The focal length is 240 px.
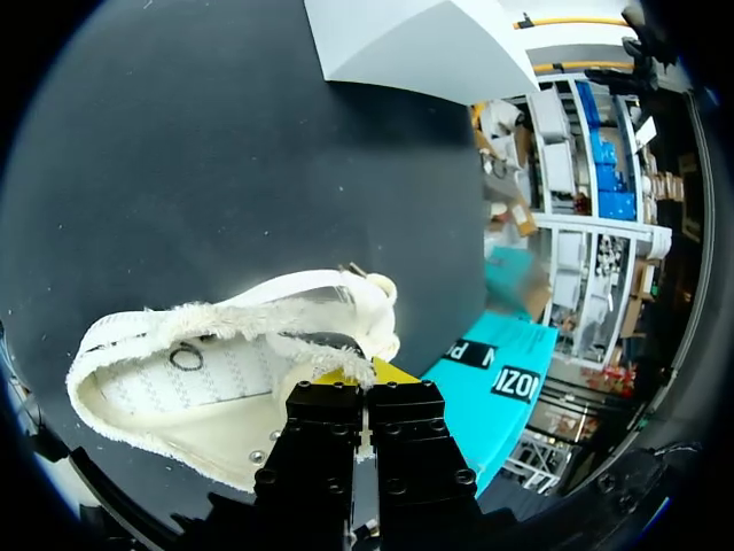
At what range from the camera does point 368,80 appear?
194mm

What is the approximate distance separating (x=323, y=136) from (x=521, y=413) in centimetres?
36.9

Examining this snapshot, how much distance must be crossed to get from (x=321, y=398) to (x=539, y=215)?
2131 mm

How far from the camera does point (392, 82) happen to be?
0.675 ft

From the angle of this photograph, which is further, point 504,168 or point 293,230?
point 504,168

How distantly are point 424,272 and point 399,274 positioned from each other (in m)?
0.045

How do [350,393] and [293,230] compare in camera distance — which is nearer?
[350,393]

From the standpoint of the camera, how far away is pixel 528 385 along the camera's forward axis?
9.78 inches

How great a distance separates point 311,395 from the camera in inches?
3.14

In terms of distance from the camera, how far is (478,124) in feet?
5.405

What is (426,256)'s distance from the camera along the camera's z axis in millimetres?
293

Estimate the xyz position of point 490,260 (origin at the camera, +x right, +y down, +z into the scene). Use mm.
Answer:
(840, -89, 1526)

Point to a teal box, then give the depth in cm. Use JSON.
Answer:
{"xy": [506, 372], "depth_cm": 28.3}

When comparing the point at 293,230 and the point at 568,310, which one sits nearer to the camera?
the point at 293,230

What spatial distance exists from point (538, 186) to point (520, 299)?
1.282m

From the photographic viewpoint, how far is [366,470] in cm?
28.7

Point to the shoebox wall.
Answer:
(424, 45)

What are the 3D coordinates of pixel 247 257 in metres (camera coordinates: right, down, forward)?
(-0.090, -0.011, 0.163)

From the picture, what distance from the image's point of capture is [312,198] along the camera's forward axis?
0.624 ft
